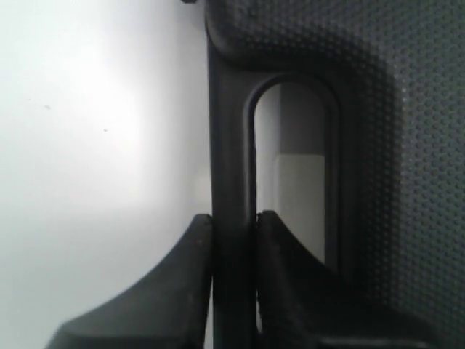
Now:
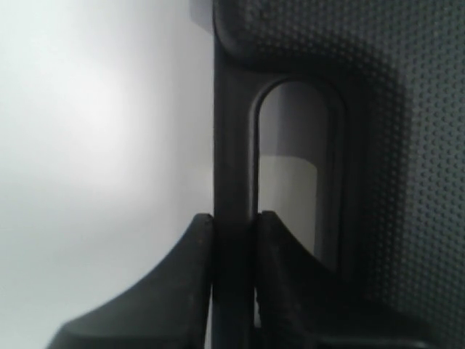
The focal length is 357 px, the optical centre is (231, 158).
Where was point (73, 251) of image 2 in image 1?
out of view
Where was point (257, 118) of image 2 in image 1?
moved
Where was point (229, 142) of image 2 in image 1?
moved
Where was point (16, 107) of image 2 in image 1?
out of view
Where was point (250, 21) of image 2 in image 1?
moved
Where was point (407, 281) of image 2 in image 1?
moved
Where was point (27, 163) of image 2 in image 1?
out of view
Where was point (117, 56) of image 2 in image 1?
out of view
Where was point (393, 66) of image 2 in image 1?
moved
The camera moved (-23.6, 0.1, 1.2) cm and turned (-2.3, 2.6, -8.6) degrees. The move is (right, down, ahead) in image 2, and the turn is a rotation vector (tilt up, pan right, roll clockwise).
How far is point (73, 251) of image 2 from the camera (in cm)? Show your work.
Same point in image 1: out of view, so can't triangulate
Depth: about 15.6 cm
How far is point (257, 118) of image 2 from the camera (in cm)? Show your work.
Same point in image 1: it moved, so can't triangulate
Depth: about 10.5 cm
